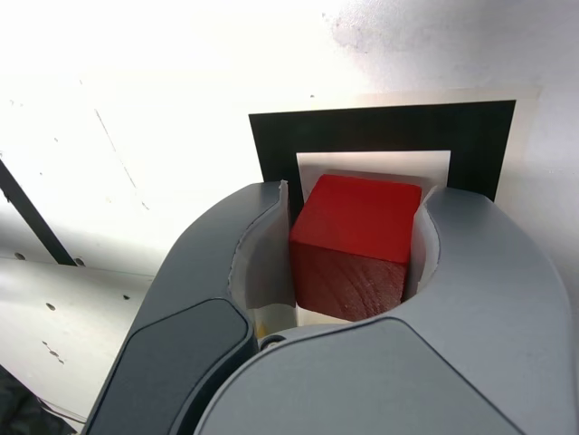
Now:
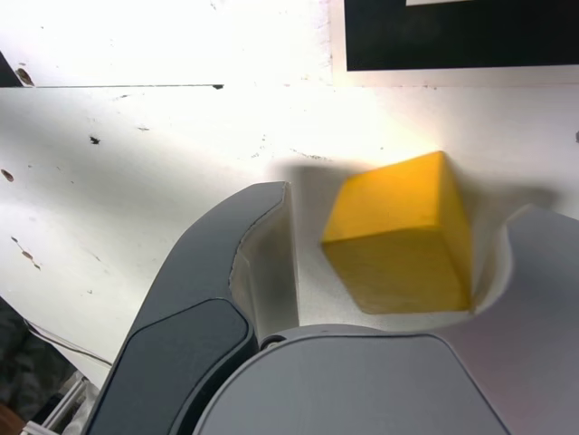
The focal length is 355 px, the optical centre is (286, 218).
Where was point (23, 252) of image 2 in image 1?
[50, 351]
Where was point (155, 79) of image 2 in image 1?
hidden
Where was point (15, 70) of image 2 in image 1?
[74, 259]
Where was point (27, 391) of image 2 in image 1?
out of view
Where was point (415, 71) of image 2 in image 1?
hidden
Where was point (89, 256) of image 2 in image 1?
[110, 357]
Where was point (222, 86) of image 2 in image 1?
hidden
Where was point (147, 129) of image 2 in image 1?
hidden
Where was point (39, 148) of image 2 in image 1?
[81, 296]
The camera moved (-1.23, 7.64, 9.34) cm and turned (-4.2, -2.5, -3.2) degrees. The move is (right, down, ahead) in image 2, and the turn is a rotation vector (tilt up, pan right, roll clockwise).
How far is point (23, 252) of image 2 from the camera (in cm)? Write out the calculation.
Match in image 1: (50, 351)
Lens distortion: small
Without the rotation = (50, 351) rotated by (4.2, 2.5, 3.2) degrees = (71, 307)
Shift in y = 307 - 252 = 55 px
Pixels from centre = 307 - 218 = 89 px
Depth = (focal length · move down - pixels from centre · move ahead) / shift = (355 · 7.64 - 89 · 9.34) / 55 = (2712.2 - 831.26) / 55 = 1880.94 / 55 = 34.2 cm
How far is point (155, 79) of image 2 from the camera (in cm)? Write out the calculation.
Match in image 1: hidden, so can't triangulate
Estimated depth ≈ 14.9 cm
